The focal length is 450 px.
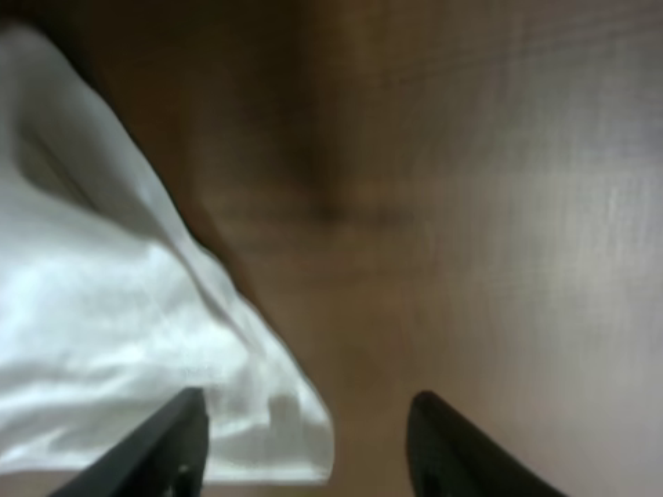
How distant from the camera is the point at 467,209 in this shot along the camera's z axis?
11.0cm

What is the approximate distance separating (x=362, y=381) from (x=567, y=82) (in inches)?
4.40

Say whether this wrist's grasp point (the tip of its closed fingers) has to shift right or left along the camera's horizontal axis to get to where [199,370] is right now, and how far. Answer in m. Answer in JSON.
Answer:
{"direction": "left", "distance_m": 0.043}

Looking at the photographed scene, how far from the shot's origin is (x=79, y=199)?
4.74 inches

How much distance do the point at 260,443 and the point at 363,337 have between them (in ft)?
0.285

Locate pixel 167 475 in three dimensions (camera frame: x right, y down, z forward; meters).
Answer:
(-0.026, 0.036, 0.069)

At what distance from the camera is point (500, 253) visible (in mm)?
118

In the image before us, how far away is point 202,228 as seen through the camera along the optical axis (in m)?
0.123

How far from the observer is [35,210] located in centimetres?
12.4

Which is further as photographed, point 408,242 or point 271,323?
point 271,323

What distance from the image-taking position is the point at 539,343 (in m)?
0.137

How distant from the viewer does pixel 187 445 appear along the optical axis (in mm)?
79

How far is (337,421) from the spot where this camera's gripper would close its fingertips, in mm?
90

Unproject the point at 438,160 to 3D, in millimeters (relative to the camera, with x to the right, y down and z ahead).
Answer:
(24, -20, 103)

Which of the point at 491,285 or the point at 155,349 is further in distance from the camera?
the point at 155,349

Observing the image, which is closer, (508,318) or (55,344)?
(508,318)

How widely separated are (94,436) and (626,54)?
221mm

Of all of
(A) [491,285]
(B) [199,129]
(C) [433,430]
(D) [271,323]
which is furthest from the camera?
(D) [271,323]

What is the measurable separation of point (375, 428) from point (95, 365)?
11.0cm

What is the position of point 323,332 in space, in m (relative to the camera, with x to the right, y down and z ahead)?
(-0.003, 0.027, 0.145)

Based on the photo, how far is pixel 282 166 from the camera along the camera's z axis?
108 millimetres

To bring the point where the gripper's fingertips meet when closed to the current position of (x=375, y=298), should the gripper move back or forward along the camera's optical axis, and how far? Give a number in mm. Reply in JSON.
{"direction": "forward", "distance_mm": 38}

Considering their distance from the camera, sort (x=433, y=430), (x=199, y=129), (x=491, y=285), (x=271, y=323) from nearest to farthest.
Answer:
(x=433, y=430) < (x=199, y=129) < (x=491, y=285) < (x=271, y=323)

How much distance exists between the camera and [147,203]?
119mm

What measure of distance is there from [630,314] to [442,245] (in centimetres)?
5.7

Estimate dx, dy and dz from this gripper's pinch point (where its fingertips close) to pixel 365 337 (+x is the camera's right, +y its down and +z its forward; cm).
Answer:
(1.6, -0.6, 4.9)

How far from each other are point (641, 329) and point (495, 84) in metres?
0.086
